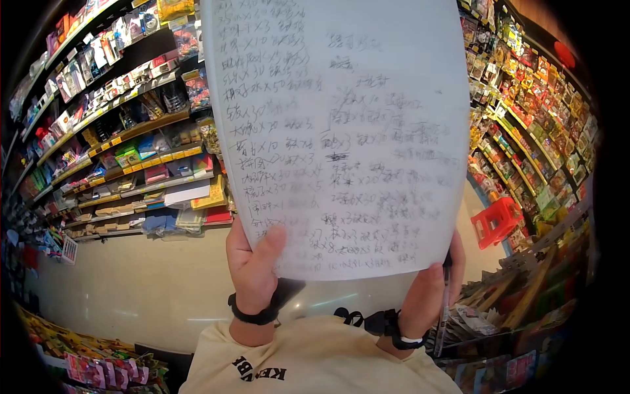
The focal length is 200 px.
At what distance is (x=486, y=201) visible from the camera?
6.199ft

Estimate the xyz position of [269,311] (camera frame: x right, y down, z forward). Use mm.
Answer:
(-40, 150, 221)

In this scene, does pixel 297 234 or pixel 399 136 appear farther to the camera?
pixel 297 234

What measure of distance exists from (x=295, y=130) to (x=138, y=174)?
168.2 centimetres

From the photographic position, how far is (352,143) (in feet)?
0.418

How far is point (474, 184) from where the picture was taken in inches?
79.05

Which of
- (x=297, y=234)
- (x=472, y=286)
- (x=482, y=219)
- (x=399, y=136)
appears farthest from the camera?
(x=482, y=219)

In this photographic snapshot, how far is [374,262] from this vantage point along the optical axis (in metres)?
0.160

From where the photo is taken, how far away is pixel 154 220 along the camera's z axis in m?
1.520

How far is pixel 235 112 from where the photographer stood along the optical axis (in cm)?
11.0

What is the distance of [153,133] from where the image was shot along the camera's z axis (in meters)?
1.043

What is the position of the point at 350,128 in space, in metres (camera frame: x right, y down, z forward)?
(0.032, -0.041, 0.123)

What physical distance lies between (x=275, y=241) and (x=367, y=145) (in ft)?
0.319

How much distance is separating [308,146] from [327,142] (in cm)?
1.3

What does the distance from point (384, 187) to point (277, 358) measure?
277 millimetres

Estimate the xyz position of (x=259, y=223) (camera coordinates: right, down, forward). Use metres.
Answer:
(-0.032, 0.024, 0.153)

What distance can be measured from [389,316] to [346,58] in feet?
0.999

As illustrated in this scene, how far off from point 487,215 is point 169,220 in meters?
3.405

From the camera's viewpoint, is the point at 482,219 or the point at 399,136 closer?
the point at 399,136

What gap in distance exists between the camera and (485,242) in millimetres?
1516

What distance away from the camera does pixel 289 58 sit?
3.89 inches

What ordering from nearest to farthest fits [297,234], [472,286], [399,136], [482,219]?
[399,136], [297,234], [472,286], [482,219]
